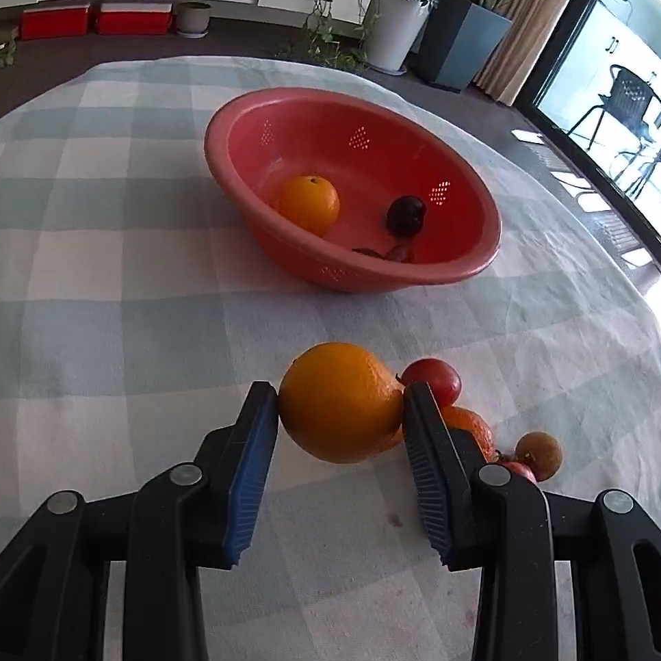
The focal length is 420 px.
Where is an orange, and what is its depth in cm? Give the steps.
Pixel: (338, 393)
Opposite edges: (289, 367), (390, 438)
Apparent span = √((390 - 289)² + (438 - 367)²) = 123 px
Physical span ≈ 3.6 cm
Distance from the camera = focal length × physical span / apparent span = 420 × 3.6 / 123 = 12.3 cm
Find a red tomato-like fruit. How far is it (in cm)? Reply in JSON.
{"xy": [429, 366], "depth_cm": 20.6}
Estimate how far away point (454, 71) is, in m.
2.065
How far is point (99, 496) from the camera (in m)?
0.138
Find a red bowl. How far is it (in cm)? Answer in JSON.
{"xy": [266, 137], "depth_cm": 29.2}
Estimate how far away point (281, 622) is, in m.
0.128
